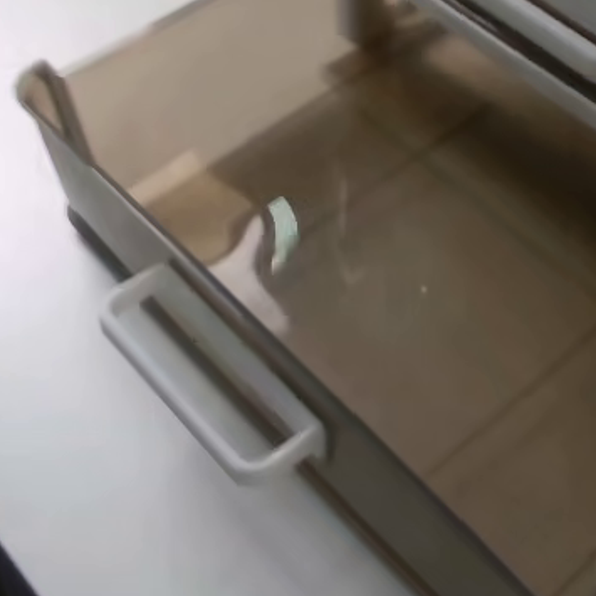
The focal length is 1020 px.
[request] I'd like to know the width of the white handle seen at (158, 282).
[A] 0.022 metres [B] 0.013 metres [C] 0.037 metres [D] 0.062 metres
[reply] C
